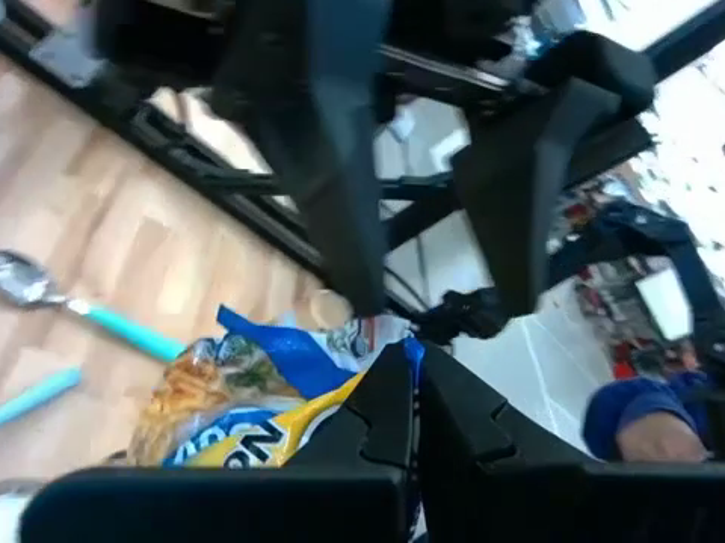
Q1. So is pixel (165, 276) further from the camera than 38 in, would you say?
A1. no

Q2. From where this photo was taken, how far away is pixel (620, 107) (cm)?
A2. 17.5 cm

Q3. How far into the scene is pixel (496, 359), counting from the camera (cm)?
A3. 329.2 cm

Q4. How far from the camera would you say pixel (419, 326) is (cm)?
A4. 88.5 cm

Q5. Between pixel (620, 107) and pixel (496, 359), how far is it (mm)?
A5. 3286 mm

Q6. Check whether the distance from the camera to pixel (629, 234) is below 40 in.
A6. yes

